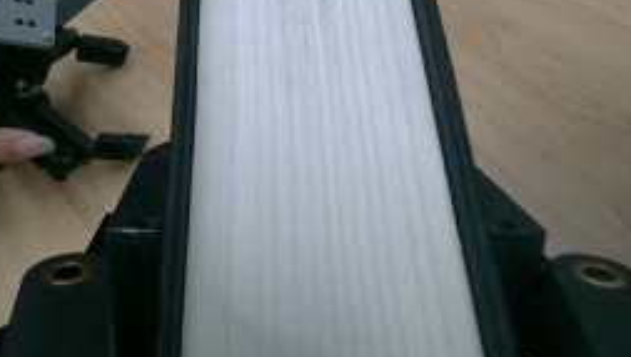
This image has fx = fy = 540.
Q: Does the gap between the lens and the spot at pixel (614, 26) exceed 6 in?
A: Yes
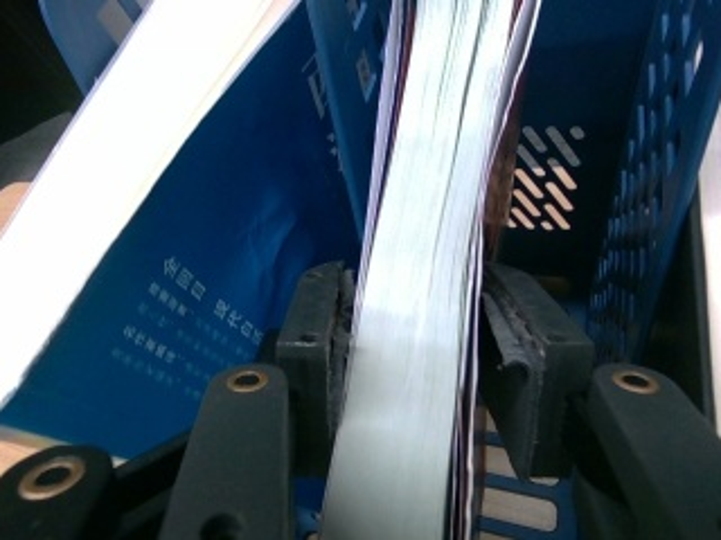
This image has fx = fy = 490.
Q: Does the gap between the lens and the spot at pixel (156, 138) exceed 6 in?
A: No
